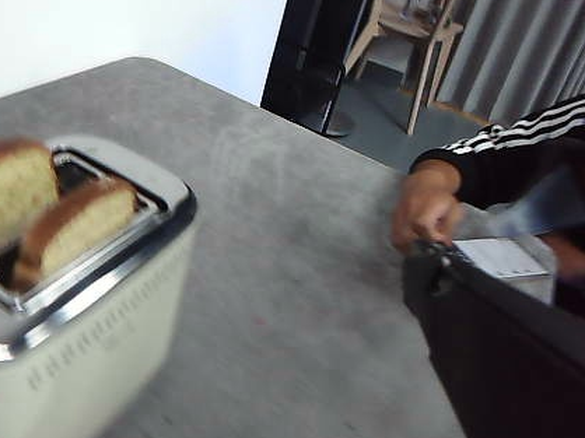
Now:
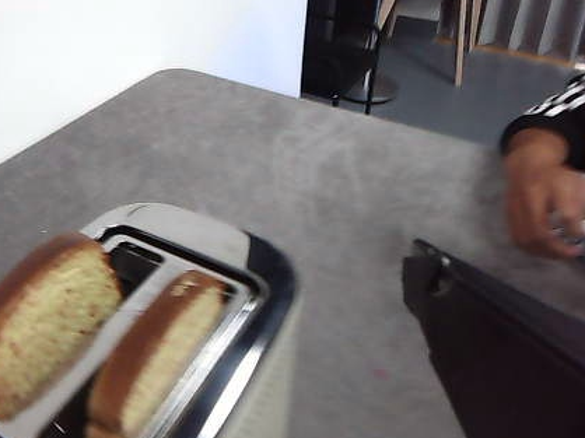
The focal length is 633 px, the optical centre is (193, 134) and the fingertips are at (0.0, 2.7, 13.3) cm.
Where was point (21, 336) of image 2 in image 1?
out of view
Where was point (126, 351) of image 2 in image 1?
[55, 213]
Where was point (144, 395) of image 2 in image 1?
[62, 249]
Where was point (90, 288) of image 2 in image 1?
[36, 182]
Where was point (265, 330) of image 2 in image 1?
[162, 235]
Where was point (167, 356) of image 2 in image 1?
[84, 227]
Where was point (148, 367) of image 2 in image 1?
[69, 227]
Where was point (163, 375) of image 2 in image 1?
[78, 242]
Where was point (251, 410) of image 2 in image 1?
[139, 288]
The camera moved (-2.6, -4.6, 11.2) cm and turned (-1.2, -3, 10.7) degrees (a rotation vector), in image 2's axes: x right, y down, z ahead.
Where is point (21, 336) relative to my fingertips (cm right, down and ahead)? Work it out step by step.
In image 1: out of view, so can't triangulate
Depth ≈ 33.1 cm
Right of the camera = (x − centre x) × depth / focal length = (21 − 193) × 33.1 / 633 = -9.0 cm
Down from the camera = (y − centre y) × depth / focal length = (336 − 134) × 33.1 / 633 = 10.6 cm
Offset = (right, down, depth) − fingertips = (-9.0, 10.6, 33.1) − (0.0, 2.7, 13.3) = (-9.0, 7.9, 19.8) cm
Between the fingers? no
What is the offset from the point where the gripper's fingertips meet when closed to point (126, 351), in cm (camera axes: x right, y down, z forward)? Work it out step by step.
In image 1: (55, 213)
Lens distortion: small
Corrected for the turn = (55, 213) rotated by (1.2, 3, -10.7) degrees = (105, 220)
Disparity in y = 220 − 351 = -131 px
Pixels from centre = 220 − 134 = 86 px
Depth = (focal length × move down − pixels from centre × move ahead) / disparity = (633 × (-4.6) − 86 × 11.2) / (-131) = (-2911.8 − 963.2) / (-131) = -3875 / (-131) = 29.6 cm
Right of the camera = (x − centre x) × depth / focal length = (126 − 193) × 29.6 / 633 = -3.1 cm
Down from the camera = (y − centre y) × depth / focal length = (351 − 134) × 29.6 / 633 = 10.1 cm
Offset = (right, down, depth) − fingertips = (-3.1, 10.1, 29.6) − (0.0, 2.7, 13.3) = (-3.1, 7.4, 16.3) cm
Between the fingers? no
